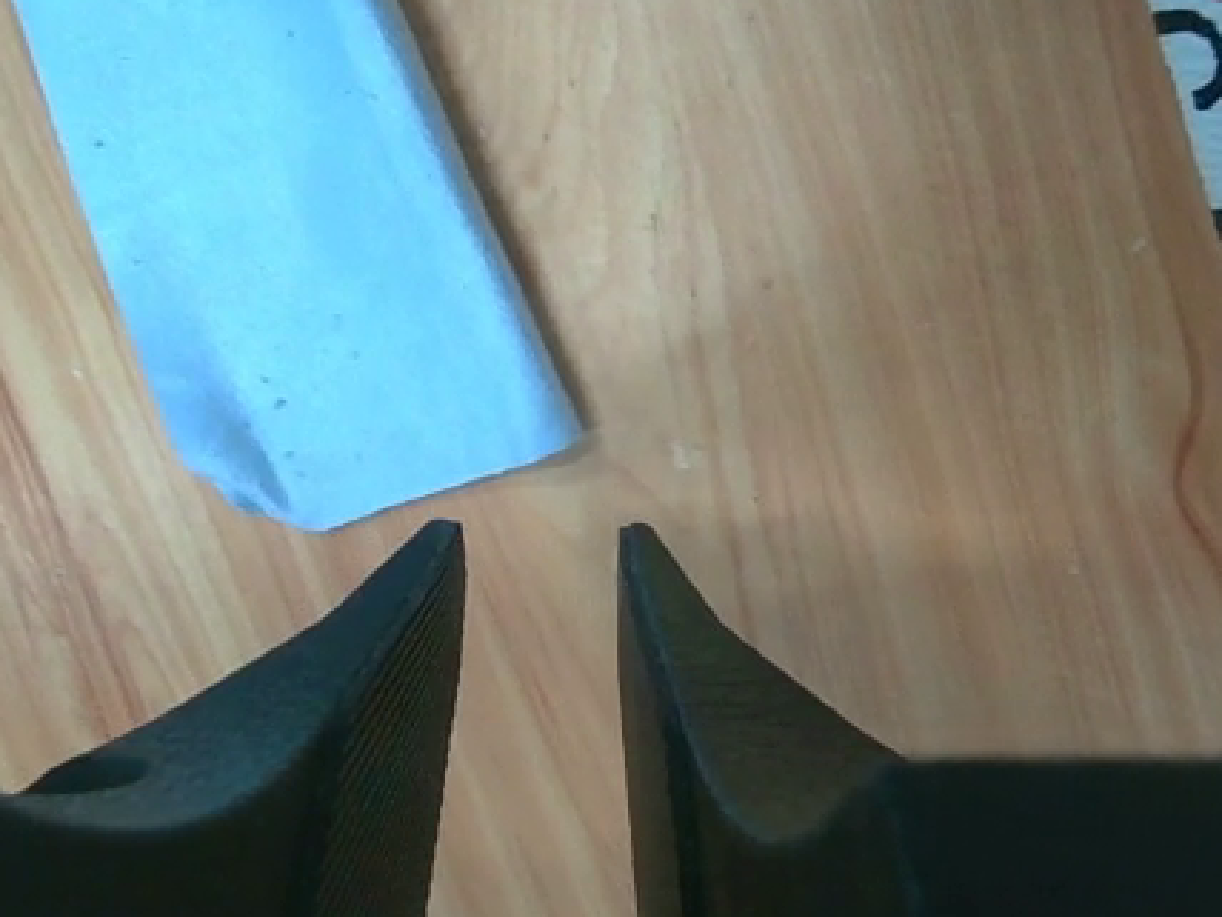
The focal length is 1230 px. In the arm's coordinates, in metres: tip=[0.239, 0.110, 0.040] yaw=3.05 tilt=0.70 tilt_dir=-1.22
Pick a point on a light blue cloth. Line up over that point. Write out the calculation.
Light blue cloth: pixel (346, 361)
Where the gripper would land: (611, 486)
Error right in the picture ~ -0.043 m
Error up in the picture ~ 0.015 m
Picture right, in the arm's axes = (cos(yaw), sin(yaw)) = (cos(3.05), sin(3.05)) = (-0.996, 0.091)
Picture up, in the arm's axes = (-sin(yaw), cos(yaw)) = (-0.091, -0.996)
Move = error right * picture right + error up * picture up = -0.043 * (-0.996, 0.091) + 0.015 * (-0.091, -0.996) = (0.041, -0.019) m
New position = tip + move = (0.239, 0.110) + (0.041, -0.019) = (0.280, 0.091) m
Distance to move = sqrt(0.041**2 + (-0.019)**2) = 0.045 m
Lined up already (within 0.02 m)? 0.045 >= 0.02, so no
